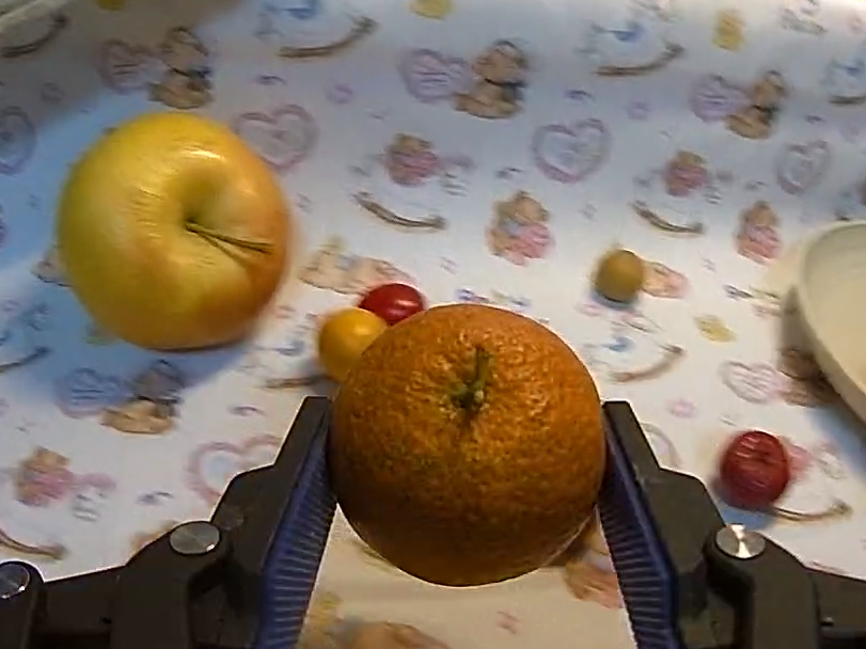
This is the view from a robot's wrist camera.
Is it true that the large orange at <466, 449> is closer to the camera than the yellow apple?

yes

From one position equally far from both, which of the yellow apple or the large orange at <466, 449> would still fit entirely in the frame at a tighter zoom?

the large orange

In a pixel editor, which arrow, left or right, would you hold to drag a marker placed on the large orange at <466, 449> over to the yellow apple?

left

Reading the objects left to right like words in a sentence, does the yellow apple come after or before the large orange at <466, 449>?

before

If the camera's view of one object were obstructed by the other after lining them up, which would be doing the obstructing, the yellow apple or the large orange at <466, 449>?

the large orange

If I'm setting the yellow apple down, will it need more room than the large orange at <466, 449>?

yes

